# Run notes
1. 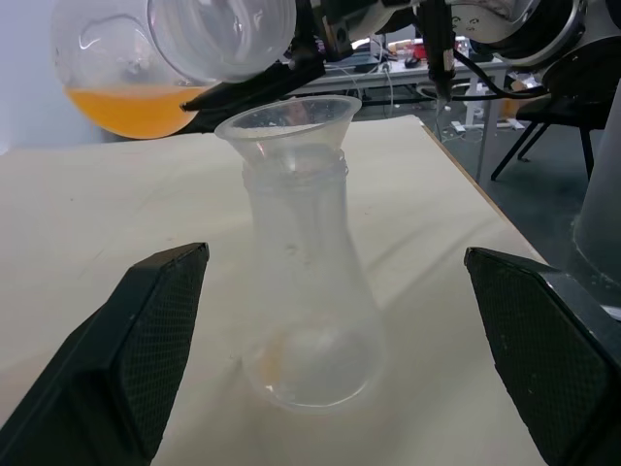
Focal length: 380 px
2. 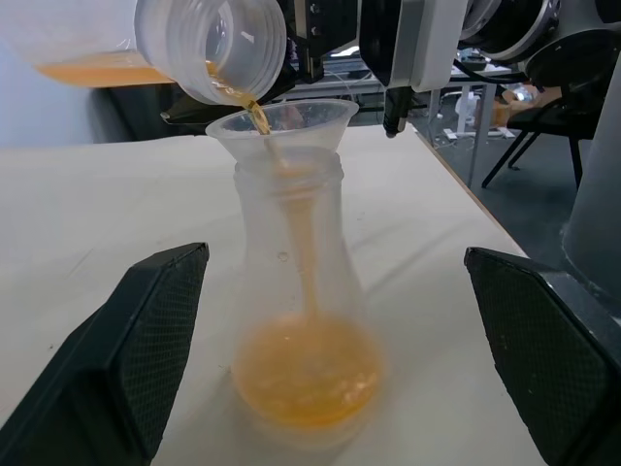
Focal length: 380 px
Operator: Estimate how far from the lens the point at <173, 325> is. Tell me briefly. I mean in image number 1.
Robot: Estimated at 0.076 m.
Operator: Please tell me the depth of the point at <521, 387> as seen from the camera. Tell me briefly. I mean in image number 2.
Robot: That's 0.076 m.
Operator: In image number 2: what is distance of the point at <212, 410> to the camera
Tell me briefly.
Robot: That's 0.191 m.
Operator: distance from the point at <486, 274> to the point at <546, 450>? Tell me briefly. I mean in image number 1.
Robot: I'd say 0.038 m.
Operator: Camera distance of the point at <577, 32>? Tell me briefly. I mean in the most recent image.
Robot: The depth is 0.254 m.
